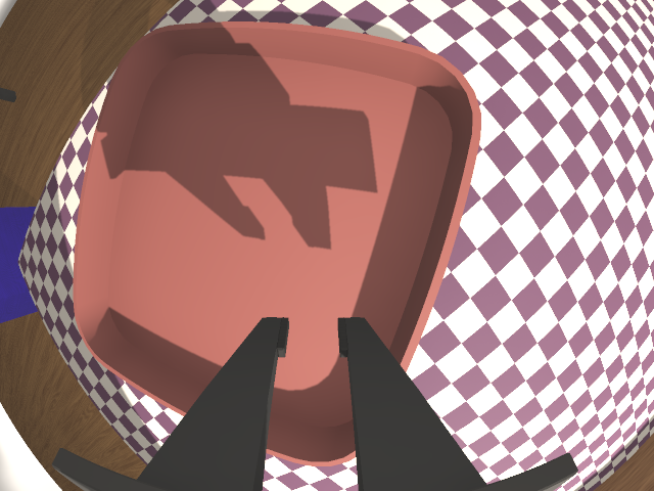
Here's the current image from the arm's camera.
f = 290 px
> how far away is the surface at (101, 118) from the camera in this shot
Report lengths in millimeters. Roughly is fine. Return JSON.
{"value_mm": 107}
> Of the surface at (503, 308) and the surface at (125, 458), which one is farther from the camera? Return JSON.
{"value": "surface at (125, 458)"}
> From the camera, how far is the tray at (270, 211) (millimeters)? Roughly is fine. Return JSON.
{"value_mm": 127}
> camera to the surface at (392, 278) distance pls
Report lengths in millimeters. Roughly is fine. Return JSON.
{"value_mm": 123}
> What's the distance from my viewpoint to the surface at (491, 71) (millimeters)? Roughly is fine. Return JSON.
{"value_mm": 110}
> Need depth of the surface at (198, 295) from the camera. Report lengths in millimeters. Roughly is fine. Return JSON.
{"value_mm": 136}
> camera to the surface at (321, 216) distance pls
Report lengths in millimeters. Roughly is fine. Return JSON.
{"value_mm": 125}
